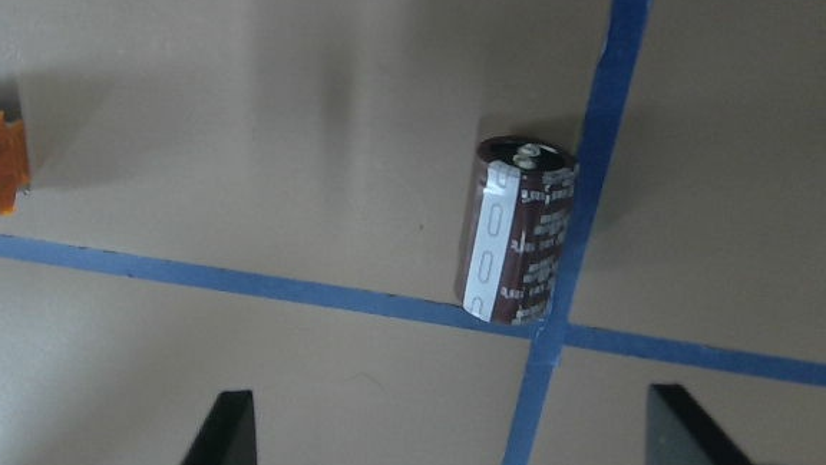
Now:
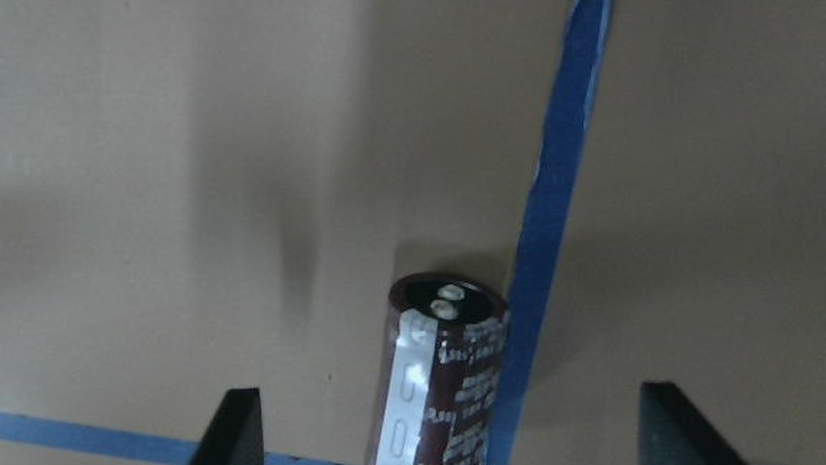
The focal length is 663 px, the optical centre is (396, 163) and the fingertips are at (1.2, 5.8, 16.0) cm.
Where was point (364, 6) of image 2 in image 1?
out of view
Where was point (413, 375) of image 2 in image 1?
[499, 213]
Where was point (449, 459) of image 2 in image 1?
[528, 283]
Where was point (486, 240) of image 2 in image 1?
[558, 108]
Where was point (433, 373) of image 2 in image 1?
[516, 210]
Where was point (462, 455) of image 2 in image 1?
[538, 281]
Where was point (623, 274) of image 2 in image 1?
[676, 138]
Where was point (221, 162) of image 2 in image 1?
[332, 44]
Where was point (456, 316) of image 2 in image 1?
[535, 167]
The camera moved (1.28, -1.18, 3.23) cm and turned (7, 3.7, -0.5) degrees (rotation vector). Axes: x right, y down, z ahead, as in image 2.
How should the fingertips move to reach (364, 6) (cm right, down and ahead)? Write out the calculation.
Same point in image 1: out of view, so can't triangulate
Estimated depth ≈ 15.9 cm
Right of the camera = (x − centre x) × depth / focal length = (364 − 396) × 15.9 / 663 = -0.8 cm
Down from the camera = (y − centre y) × depth / focal length = (6 − 163) × 15.9 / 663 = -3.8 cm
From the fingertips = (right, down, depth) − fingertips = (-0.8, -3.8, 15.9) − (1.2, 5.8, 16.0) = (-2.0, -9.6, -0.1) cm
Is that point where the fingertips would close? no
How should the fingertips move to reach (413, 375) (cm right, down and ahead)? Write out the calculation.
Same point in image 1: (499, 213)
Lens distortion: small
Corrected for the turn = (499, 213) rotated by (-7, -3.7, 0.5) degrees = (456, 296)
Disparity in y = 296 − 375 = -79 px
Pixels from centre = 296 − 163 = 133 px
Depth = (focal length × move down − pixels from centre × move ahead) / disparity = (663 × (-1.18) − 133 × 3.23) / (-79) = (-782.34 − 429.59) / (-79) = -1211.93 / (-79) = 15.3 cm
Right of the camera = (x − centre x) × depth / focal length = (413 − 396) × 15.3 / 663 = 0.4 cm
Down from the camera = (y − centre y) × depth / focal length = (375 − 163) × 15.3 / 663 = 4.9 cm
From the fingertips = (right, down, depth) − fingertips = (0.4, 4.9, 15.3) − (1.2, 5.8, 16.0) = (-0.8, -0.9, -0.7) cm
Is that point where the fingertips would close? maybe
